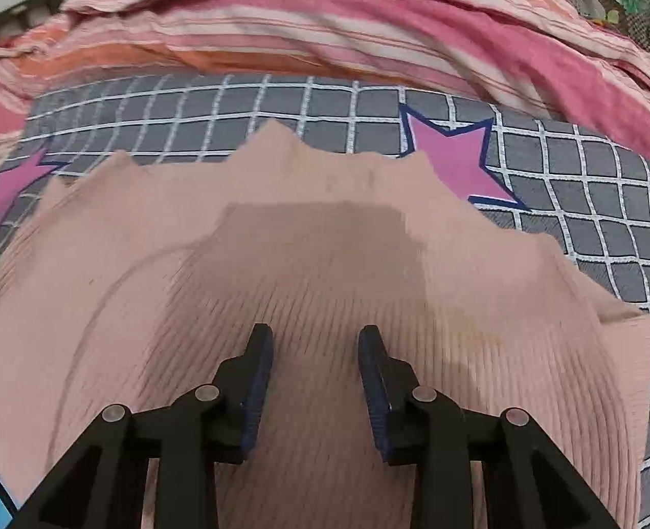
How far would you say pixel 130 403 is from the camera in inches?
3.74

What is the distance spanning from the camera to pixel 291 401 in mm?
107

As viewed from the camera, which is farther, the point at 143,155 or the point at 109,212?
the point at 143,155

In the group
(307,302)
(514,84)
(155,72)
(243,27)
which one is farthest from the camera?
(155,72)

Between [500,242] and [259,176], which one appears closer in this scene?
[500,242]

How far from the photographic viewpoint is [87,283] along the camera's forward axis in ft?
0.412

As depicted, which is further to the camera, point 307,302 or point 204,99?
point 204,99

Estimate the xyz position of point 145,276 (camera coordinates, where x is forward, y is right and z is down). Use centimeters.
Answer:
(13.5, -8.6, 0.6)

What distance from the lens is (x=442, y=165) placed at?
0.219 m

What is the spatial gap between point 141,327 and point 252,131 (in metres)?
0.192

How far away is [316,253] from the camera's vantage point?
0.512 feet

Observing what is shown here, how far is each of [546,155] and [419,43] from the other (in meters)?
0.150

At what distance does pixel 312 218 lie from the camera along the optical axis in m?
0.174

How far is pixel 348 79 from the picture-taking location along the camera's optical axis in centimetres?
26.9

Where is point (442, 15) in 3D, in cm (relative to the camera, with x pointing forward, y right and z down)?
(19.9, 10.6, -21.7)

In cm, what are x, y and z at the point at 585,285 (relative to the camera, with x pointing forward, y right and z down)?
(14.2, 15.7, 1.4)

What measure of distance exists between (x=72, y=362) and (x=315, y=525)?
0.115 meters

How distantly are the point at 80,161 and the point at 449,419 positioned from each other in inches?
14.68

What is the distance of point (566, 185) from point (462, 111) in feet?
0.363

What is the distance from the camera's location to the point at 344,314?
0.134 m

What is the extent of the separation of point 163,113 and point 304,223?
0.220m

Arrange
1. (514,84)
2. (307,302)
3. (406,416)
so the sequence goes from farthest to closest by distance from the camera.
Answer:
(514,84) > (307,302) > (406,416)

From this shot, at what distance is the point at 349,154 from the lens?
221mm
